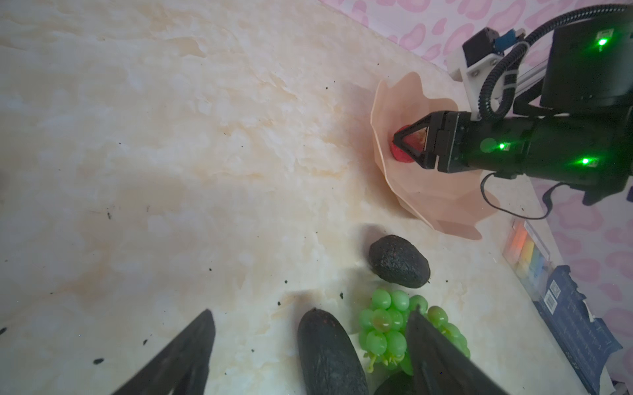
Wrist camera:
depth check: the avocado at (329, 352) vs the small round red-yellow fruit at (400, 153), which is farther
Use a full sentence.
Of the avocado at (329, 352) and the small round red-yellow fruit at (400, 153), the one farther from the camera is the small round red-yellow fruit.

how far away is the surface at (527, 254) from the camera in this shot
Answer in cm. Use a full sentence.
The surface at (527, 254) has a depth from the camera of 43.9 cm.

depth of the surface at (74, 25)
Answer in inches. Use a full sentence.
In this image, the depth of the surface at (74, 25) is roughly 8.5 in.

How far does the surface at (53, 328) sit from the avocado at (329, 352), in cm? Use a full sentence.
distance from the avocado at (329, 352) to the surface at (53, 328) is roughly 19.6 cm

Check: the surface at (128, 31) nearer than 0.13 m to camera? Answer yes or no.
No

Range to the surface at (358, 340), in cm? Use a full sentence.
Looking through the camera, the surface at (358, 340) is about 24.2 cm away.

